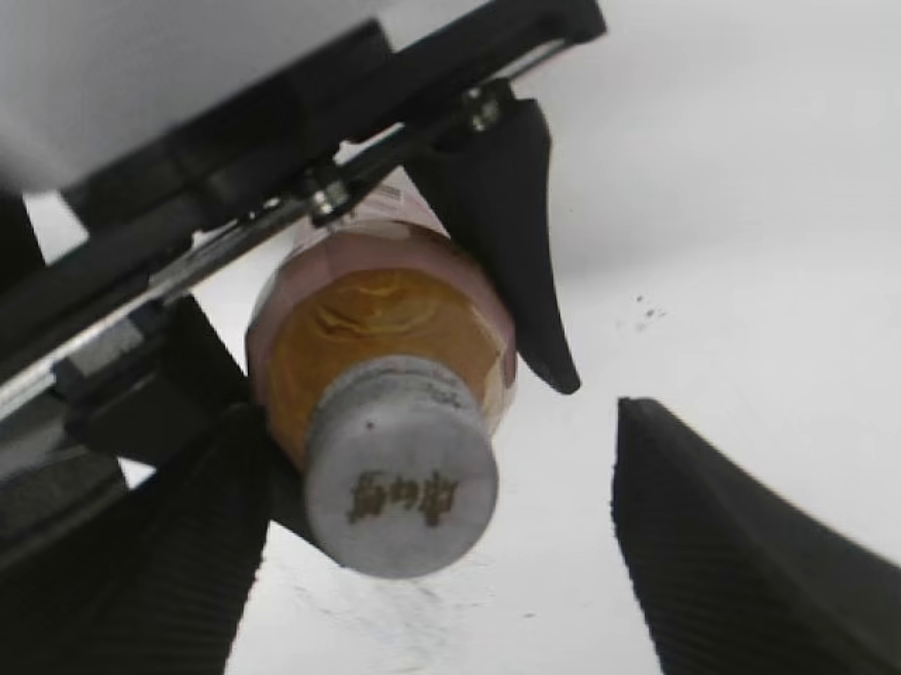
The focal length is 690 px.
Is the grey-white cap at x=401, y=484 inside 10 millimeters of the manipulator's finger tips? no
